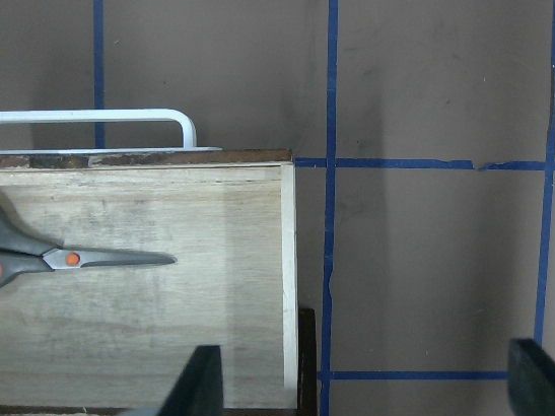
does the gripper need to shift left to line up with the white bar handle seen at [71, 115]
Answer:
Yes
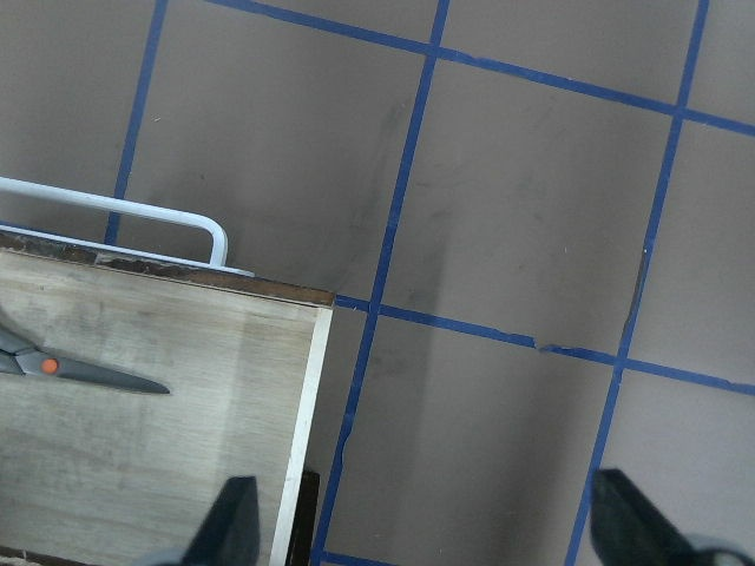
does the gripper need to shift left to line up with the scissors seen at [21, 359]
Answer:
Yes
